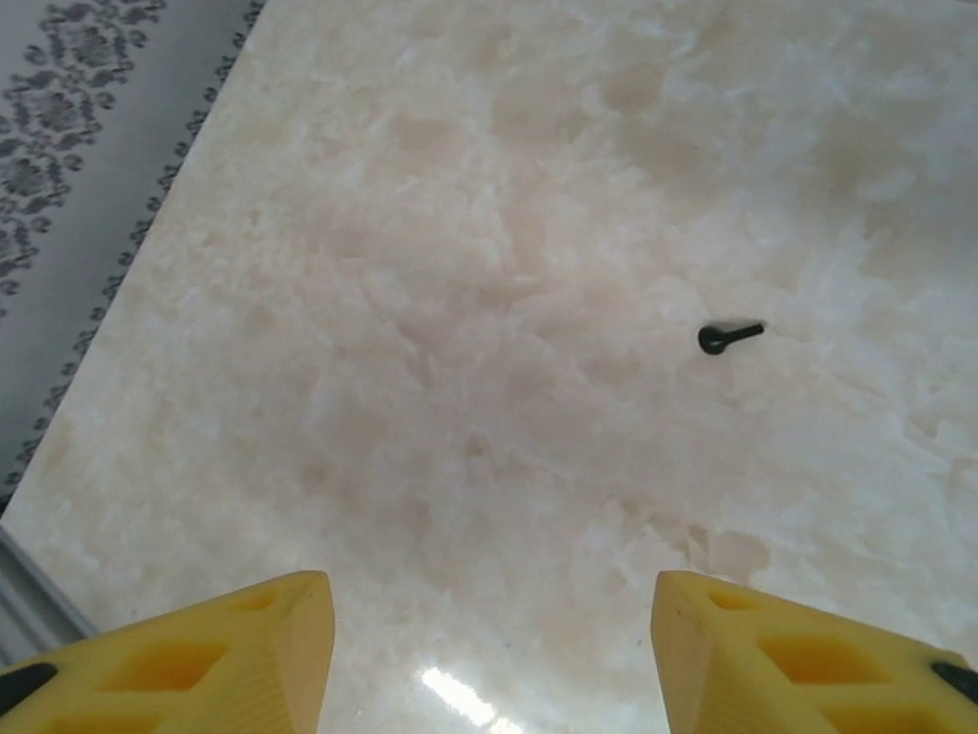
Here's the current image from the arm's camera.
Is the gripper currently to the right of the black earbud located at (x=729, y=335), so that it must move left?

no

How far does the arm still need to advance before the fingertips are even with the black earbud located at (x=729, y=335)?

approx. 22.2 centimeters

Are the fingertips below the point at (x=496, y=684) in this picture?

no

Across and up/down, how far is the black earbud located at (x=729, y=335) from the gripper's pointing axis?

right: 12.6 centimeters and down: 4.6 centimeters

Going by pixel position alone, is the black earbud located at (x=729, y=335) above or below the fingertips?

above

